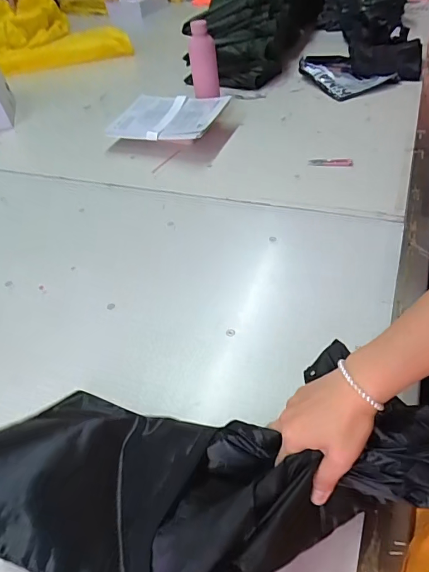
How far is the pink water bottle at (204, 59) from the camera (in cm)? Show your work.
Edge pixels: (198, 19), (207, 98)
Real span ~ 21.8 cm
Apparent span = sqrt((207 - 198)**2 + (98 - 19)**2) = 80 px
Focal length ~ 410 px
Distance from the camera = focal length * real span / apparent span = 410 * 21.8 / 80 = 111.7 cm
